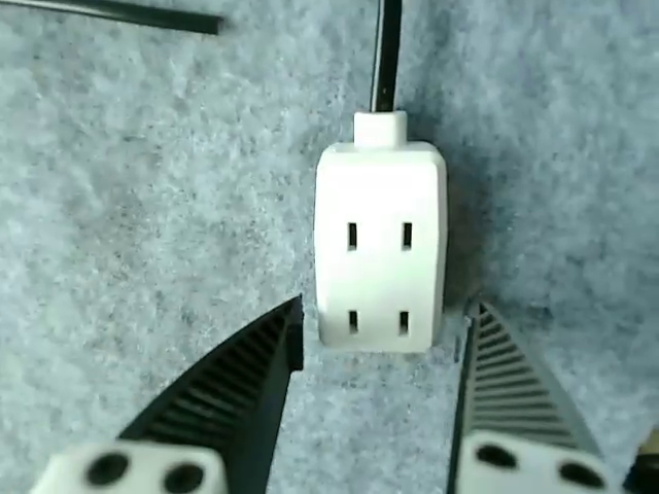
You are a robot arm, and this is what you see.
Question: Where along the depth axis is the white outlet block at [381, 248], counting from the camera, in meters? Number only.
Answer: 0.105

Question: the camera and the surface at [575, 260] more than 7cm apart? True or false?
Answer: true

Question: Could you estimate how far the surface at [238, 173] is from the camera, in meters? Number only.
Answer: 0.127

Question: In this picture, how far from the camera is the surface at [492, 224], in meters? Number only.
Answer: 0.116

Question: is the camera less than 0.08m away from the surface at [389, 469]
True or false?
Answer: false

